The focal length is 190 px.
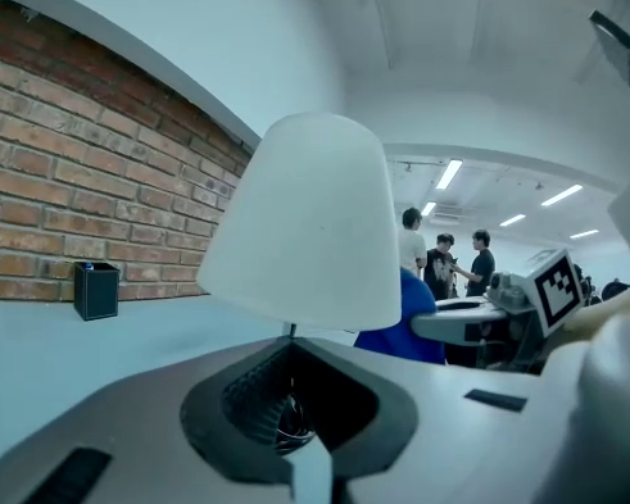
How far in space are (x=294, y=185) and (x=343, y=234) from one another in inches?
1.91

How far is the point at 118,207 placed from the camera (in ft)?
1.198

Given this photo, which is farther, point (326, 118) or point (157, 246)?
point (157, 246)

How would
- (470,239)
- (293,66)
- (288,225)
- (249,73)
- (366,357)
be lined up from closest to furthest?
1. (366,357)
2. (288,225)
3. (249,73)
4. (293,66)
5. (470,239)

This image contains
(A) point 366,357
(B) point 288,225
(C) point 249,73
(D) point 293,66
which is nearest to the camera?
(A) point 366,357

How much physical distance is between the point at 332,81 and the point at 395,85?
31.10 inches

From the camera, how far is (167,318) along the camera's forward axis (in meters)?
0.425

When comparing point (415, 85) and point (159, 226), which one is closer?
point (159, 226)

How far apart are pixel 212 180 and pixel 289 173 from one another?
684 millimetres

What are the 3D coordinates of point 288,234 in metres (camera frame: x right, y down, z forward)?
(-0.018, -0.012, 0.131)

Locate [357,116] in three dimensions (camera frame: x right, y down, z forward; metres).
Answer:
(0.467, -1.382, 1.726)

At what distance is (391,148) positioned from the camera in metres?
1.706

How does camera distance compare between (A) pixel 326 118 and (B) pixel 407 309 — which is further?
(B) pixel 407 309

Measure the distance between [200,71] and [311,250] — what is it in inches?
26.12

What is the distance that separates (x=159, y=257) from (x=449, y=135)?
223.9 centimetres

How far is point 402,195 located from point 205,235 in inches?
210.45

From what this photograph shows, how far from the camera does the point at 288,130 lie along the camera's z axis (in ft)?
0.485

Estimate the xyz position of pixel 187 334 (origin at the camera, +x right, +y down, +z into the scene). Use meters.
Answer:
(-0.302, 0.206, 0.394)

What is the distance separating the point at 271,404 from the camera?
8.5cm

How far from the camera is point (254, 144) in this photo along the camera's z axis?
2.398ft

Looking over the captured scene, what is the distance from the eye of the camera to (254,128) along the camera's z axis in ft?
2.104

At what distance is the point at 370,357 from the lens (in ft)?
0.285

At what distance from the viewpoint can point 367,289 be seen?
0.135 metres
